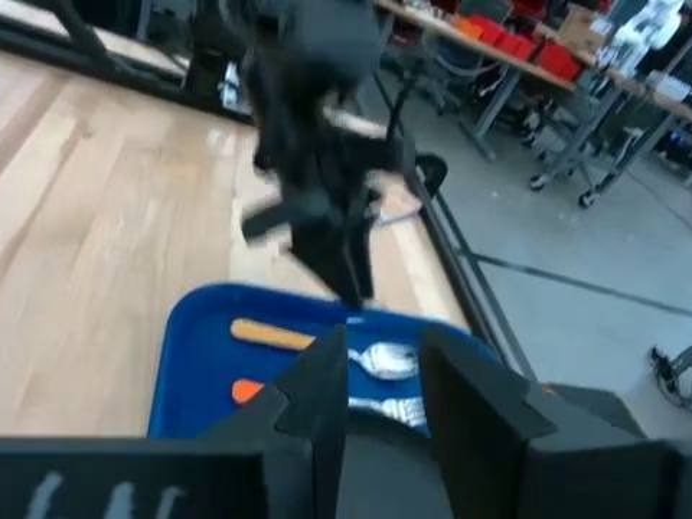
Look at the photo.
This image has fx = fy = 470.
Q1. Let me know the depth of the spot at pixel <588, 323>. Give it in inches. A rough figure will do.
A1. ~97 in.

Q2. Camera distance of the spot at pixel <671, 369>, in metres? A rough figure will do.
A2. ~2.39 m.

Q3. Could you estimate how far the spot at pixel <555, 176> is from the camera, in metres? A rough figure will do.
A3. ~4.03 m.

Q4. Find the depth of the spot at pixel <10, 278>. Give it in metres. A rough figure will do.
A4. ~0.37 m.

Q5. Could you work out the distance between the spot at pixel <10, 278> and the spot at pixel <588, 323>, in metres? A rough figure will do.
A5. ~2.63 m.

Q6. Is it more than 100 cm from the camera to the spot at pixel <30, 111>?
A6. No.

